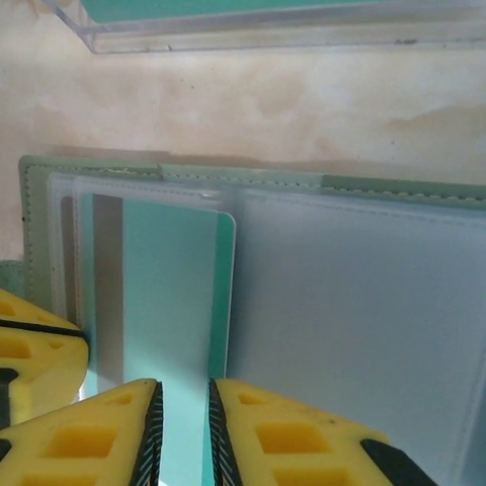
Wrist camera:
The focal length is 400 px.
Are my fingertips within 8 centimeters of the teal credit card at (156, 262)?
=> yep
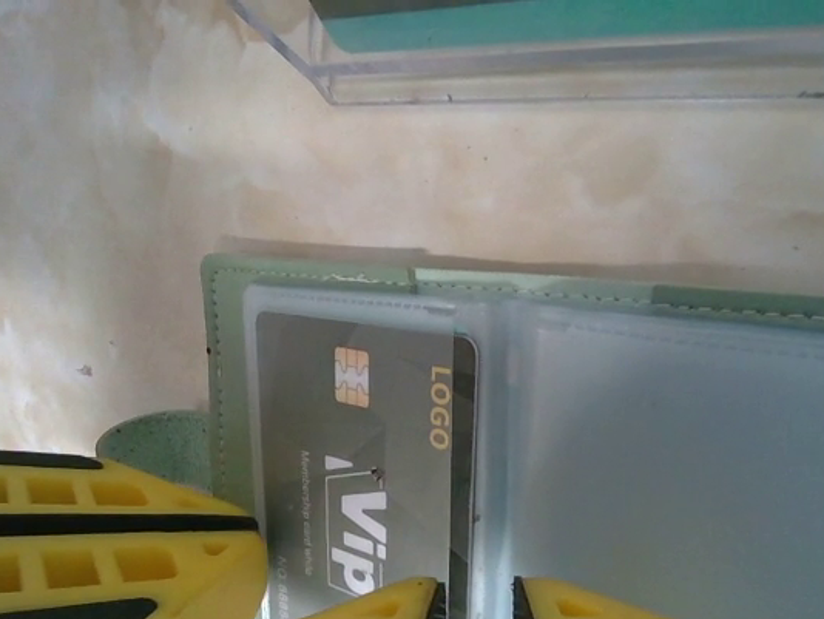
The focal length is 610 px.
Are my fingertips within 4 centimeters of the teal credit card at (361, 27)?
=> nope
